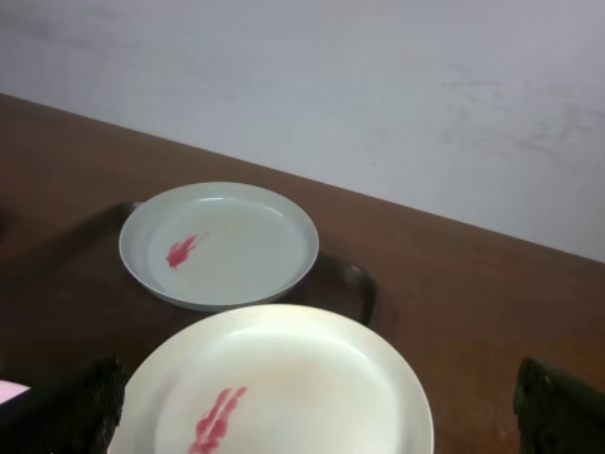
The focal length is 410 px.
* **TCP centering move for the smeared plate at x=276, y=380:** Left: 3 centimeters / down: 15 centimeters
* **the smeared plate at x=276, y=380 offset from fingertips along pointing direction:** 15 centimeters
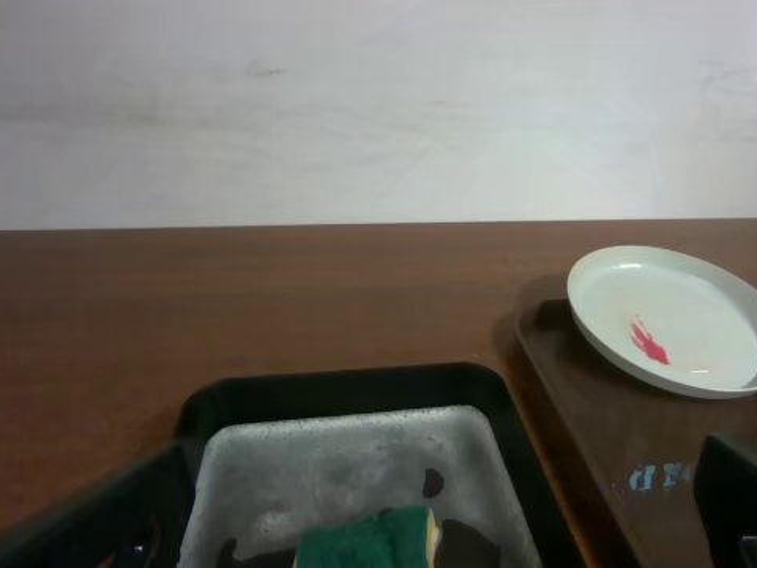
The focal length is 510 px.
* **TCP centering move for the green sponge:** Left: 3 centimeters / down: 13 centimeters
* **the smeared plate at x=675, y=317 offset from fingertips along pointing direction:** 33 centimeters
